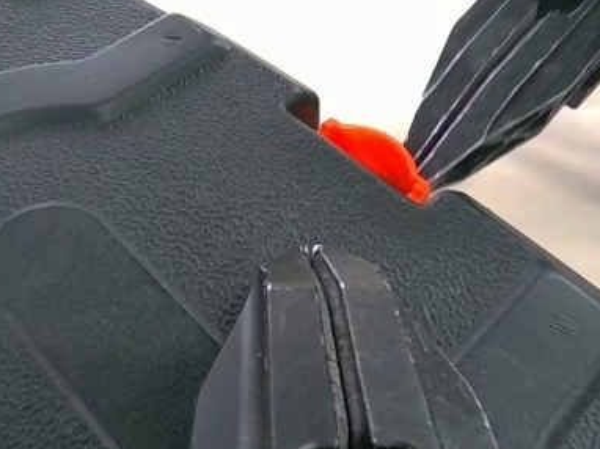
Q1. depth from camera for the latch at (363, 148)
[cm] Round it.
A1. 13 cm

Q2. Estimate how far from the lens the lid at (74, 332) is. [cm] Round it.
A2. 9 cm

Q3. Compute the depth of the point at (14, 206) in camera coordinates. [cm] Round it.
A3. 11 cm

Q4. Tell me the distance from the viewpoint to the point at (366, 200). [cm] Round it.
A4. 12 cm

Q5. Length of the straight line joining the lid at (74, 332) and the latch at (363, 148)? [cm] Round it.
A5. 7 cm

